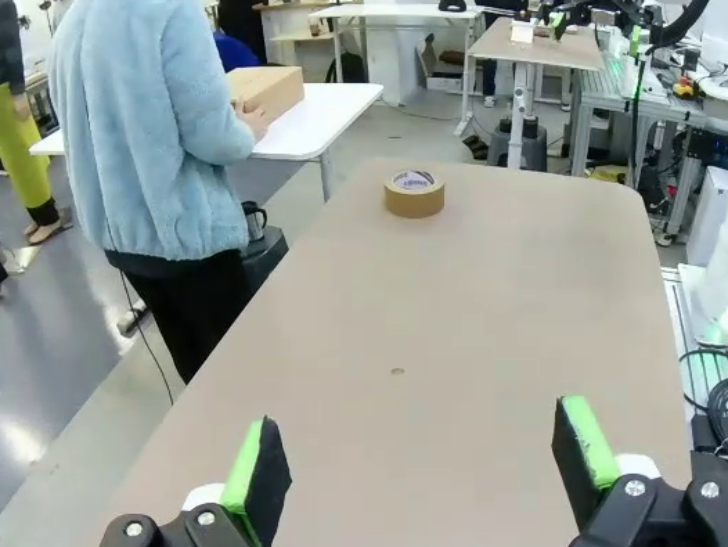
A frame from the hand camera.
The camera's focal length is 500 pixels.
[request] Any idea how wide the tape roll is? Measure in m. Round it.
[reply] 0.11 meters
[request] What distance separates the cardboard box located at 276,89 from the camera? Measure in m. Round it.
[reply] 1.36 meters
[request] Next, the distance between the tape roll located at 414,191 and the cardboard box located at 276,89. Measure in m. Round it.
[reply] 0.74 meters
